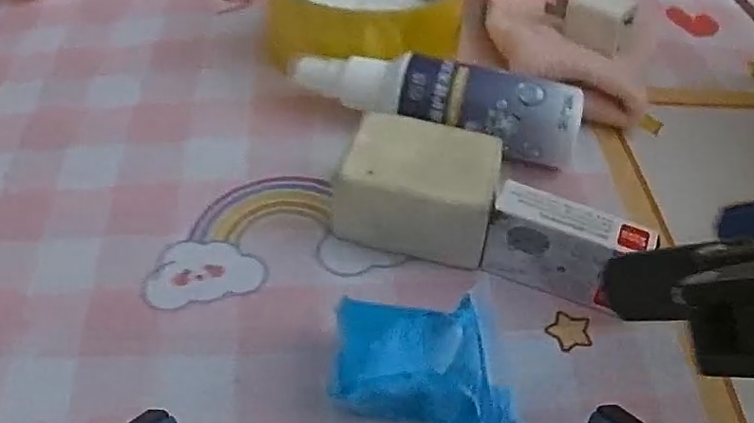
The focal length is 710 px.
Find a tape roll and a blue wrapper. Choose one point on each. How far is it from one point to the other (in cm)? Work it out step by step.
Tape roll: pixel (369, 12), depth ≈ 27.6 cm
Blue wrapper: pixel (406, 363), depth ≈ 18.9 cm
Difference in the image plane ≈ 12.6 cm
Depth difference = 27.6 - 18.9 = 8.7 cm
Straight-line distance = sqrt(difference in the image plane^2 + depth difference^2) = sqrt(12.6^2 + 8.7^2) = 15.3 cm
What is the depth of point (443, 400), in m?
0.189
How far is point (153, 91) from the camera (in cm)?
30.0
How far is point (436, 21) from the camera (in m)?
0.288
